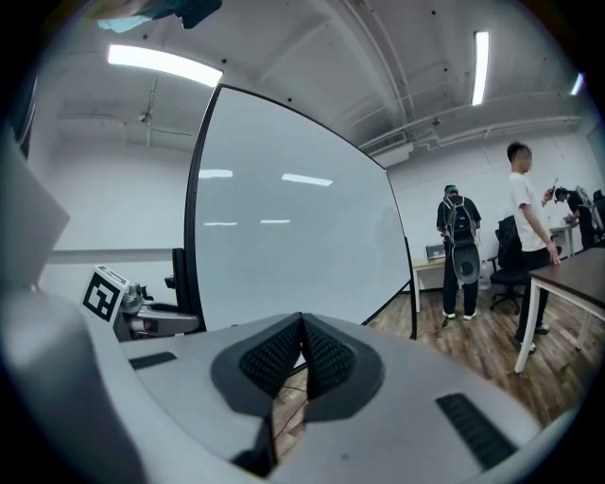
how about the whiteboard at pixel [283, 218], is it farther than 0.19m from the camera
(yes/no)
Yes.
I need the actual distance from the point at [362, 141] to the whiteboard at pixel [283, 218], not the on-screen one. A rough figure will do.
As the crow flies, the point at [362, 141] to the whiteboard at pixel [283, 218] is 3.5m.
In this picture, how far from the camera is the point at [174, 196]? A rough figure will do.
The camera sees the point at [174, 196] at a depth of 1.6m.
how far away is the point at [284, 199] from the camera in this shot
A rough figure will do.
Looking through the camera, the point at [284, 199] is about 0.4m away.
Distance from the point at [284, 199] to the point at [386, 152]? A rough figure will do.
Taking depth into account, the point at [386, 152] and the point at [284, 199] are 3.0m apart.
